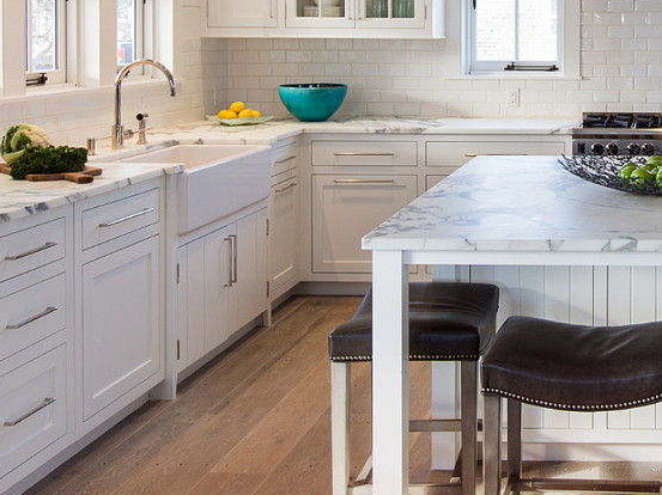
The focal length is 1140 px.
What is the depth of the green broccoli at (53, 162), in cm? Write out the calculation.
Endpoints: (9, 165), (87, 155)
Real size ≈ 27.0 cm
Size in the image = sqrt((87 - 9)^2 + (165 - 155)^2) = 79 px
Depth = focal length * real size / size in the image = 1140 * 27.0 / 79 = 389.6 cm
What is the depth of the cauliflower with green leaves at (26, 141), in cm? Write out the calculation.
Endpoints: (0, 154), (46, 132)
Real size ≈ 18.1 cm
Size in the image = sqrt((46 - 0)^2 + (154 - 132)^2) = 51 px
Depth = focal length * real size / size in the image = 1140 * 18.1 / 51 = 404.6 cm
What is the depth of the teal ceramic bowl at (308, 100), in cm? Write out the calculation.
Endpoints: (278, 95), (346, 95)
Real size ≈ 38.1 cm
Size in the image = 346 - 278 = 68 px
Depth = focal length * real size / size in the image = 1140 * 38.1 / 68 = 638.7 cm
